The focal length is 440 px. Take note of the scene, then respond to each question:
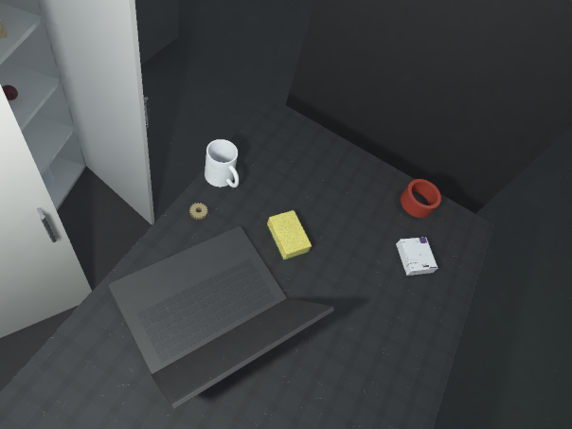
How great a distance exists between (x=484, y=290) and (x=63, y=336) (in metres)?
1.598

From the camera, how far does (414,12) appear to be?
3.680ft

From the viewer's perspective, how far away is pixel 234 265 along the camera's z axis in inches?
38.69

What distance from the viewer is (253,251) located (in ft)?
3.316

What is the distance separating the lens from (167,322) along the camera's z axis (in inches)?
34.95

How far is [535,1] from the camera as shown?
971 millimetres

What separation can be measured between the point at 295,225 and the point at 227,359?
1.262ft

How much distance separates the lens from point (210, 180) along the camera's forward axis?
1.083 meters

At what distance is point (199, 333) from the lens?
2.916 ft

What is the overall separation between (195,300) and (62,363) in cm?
26.2

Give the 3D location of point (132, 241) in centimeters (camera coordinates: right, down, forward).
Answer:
(-56.2, 9.7, 161.8)

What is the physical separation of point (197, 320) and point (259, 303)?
136 millimetres

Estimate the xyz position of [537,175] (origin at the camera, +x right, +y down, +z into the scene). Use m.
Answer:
(1.324, -0.204, 2.268)

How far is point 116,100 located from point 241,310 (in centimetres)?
69.5

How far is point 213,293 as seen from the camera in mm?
939

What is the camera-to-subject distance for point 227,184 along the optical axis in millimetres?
1101

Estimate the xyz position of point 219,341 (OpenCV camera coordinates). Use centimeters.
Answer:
(-13.1, 24.9, 86.2)

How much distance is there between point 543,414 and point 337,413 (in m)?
1.166
